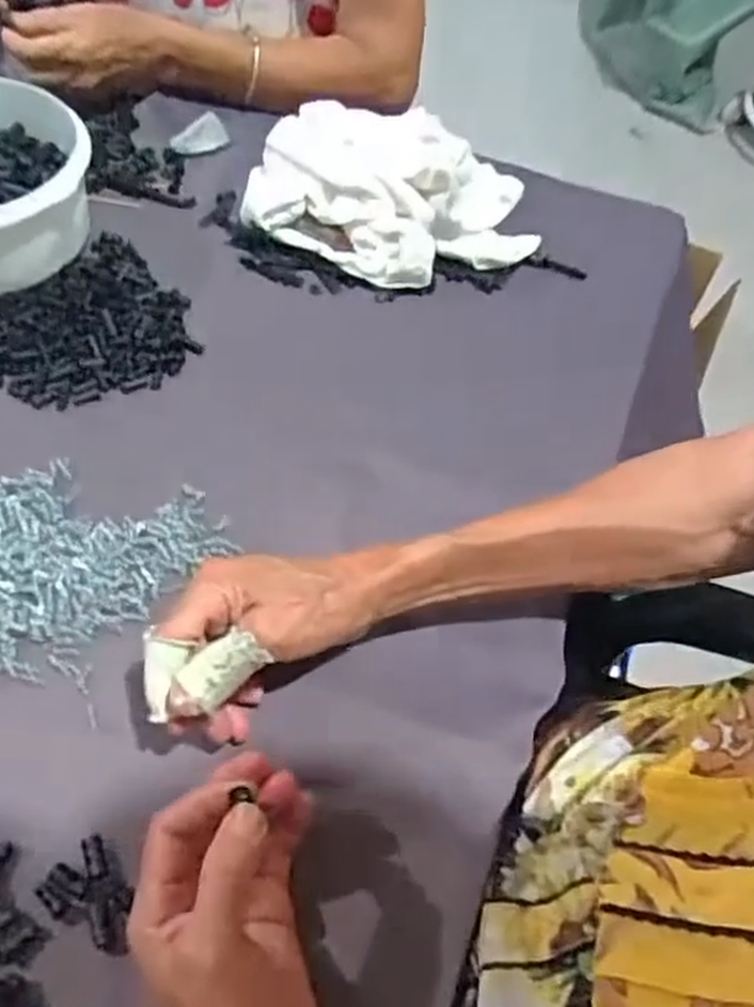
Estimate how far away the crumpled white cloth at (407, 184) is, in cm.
61.8
